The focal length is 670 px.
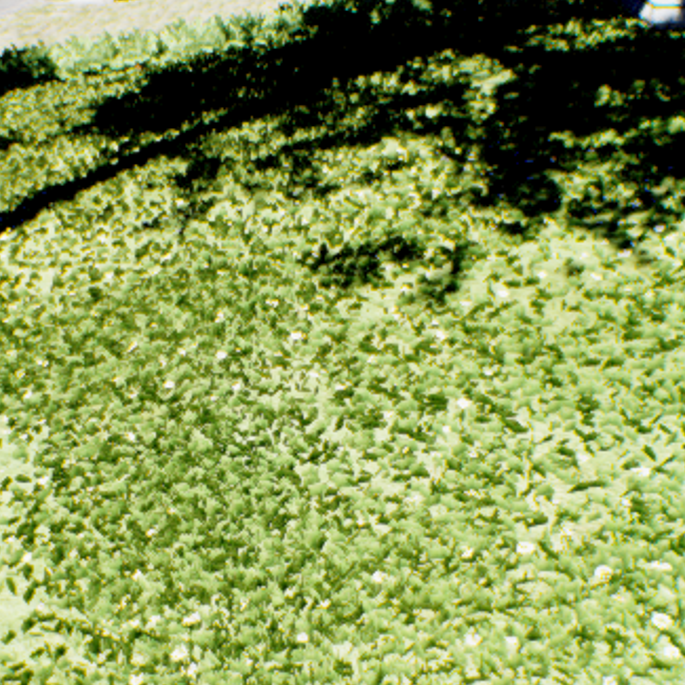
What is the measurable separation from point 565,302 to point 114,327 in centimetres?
371

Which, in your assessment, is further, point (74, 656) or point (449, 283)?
point (449, 283)

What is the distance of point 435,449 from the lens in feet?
14.0

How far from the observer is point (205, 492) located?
4.00 m

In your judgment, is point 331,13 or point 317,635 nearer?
point 317,635

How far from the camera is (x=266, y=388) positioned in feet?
16.1

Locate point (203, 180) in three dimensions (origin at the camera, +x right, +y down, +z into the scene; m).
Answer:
(-1.77, -1.96, 8.61)

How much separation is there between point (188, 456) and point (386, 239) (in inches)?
127

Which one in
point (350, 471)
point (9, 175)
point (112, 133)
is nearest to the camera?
point (350, 471)

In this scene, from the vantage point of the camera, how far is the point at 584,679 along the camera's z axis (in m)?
3.02

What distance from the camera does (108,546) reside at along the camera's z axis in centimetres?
368

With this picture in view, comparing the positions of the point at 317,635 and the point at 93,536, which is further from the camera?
the point at 93,536

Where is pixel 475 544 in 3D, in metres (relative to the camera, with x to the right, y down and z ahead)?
(0.70, 1.11, 3.66)

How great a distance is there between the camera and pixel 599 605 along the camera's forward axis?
328 cm

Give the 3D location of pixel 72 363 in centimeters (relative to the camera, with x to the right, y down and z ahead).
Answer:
(-226, 17, 541)

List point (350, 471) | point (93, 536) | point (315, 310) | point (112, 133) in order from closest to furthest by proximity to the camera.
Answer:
point (93, 536) → point (350, 471) → point (315, 310) → point (112, 133)

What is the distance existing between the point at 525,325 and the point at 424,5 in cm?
1173

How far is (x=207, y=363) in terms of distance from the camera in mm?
5338

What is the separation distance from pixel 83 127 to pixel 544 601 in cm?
1079

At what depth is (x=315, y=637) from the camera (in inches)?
124

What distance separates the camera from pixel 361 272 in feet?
20.3

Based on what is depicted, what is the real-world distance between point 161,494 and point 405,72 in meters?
8.95

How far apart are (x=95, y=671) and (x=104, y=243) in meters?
5.38
